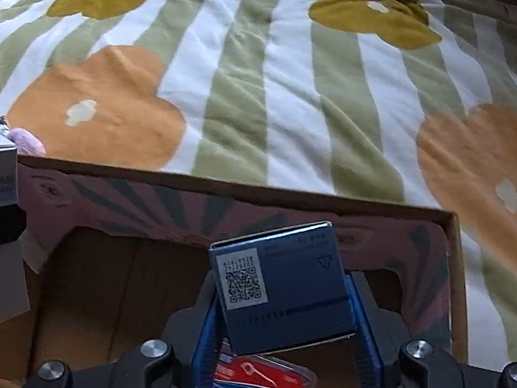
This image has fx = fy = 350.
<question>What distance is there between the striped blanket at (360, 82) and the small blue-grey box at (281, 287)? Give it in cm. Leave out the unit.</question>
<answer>40.1</answer>
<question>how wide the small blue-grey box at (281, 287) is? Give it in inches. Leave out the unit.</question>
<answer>1.4</answer>
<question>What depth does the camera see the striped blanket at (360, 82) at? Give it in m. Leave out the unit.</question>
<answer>0.444</answer>
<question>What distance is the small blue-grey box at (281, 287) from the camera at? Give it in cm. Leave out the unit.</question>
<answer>9.8</answer>
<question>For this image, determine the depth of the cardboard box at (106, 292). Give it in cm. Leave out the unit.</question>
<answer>25.6</answer>
